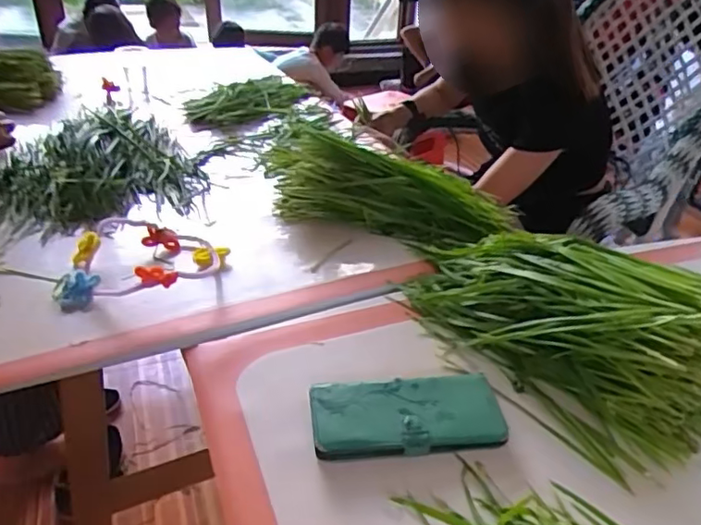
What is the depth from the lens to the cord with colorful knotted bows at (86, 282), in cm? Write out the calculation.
Opposite edges: (52, 294), (217, 250)
True size across the view ~ 19.8 cm
Apparent size = sqrt((217 - 52)**2 + (294 - 250)**2) = 171 px
Focal length ~ 590 px
Distance from the camera = focal length * true size / apparent size = 590 * 19.8 / 171 = 68.3 cm
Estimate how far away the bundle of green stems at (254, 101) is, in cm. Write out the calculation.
Opposite edges: (183, 113), (309, 91)
True size across the view ~ 25.8 cm
Apparent size = sqrt((309 - 183)**2 + (113 - 91)**2) = 128 px
Distance from the camera = focal length * true size / apparent size = 590 * 25.8 / 128 = 118.9 cm
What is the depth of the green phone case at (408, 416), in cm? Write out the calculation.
Opposite edges: (311, 424), (501, 410)
True size across the view ~ 16.5 cm
Apparent size = sqrt((501 - 311)**2 + (424 - 410)**2) = 191 px
Distance from the camera = focal length * true size / apparent size = 590 * 16.5 / 191 = 51.0 cm
